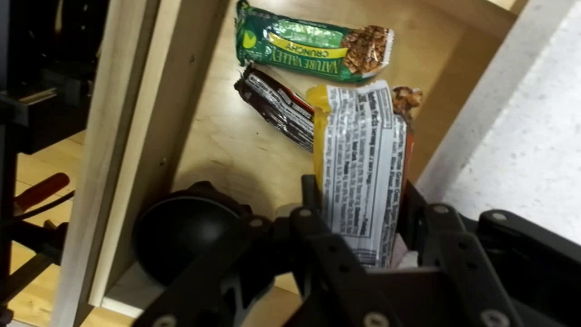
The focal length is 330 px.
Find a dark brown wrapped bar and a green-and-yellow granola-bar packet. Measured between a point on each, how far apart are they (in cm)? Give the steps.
Dark brown wrapped bar: pixel (279, 111), depth ≈ 29.8 cm
Green-and-yellow granola-bar packet: pixel (313, 47), depth ≈ 27.8 cm
Gap in the image plane ≈ 5.9 cm
Depth gap = 29.8 − 27.8 = 2.0 cm
Straight-line distance = √(gap in the image plane² + depth gap²) = √(5.9² + 2.0²) = 6.2 cm
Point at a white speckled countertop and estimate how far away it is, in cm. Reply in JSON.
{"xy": [531, 145], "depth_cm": 16.9}
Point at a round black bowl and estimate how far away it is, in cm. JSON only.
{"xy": [188, 231], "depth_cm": 36.2}
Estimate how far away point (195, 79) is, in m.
0.315
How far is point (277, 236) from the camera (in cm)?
12.1
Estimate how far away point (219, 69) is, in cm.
31.2
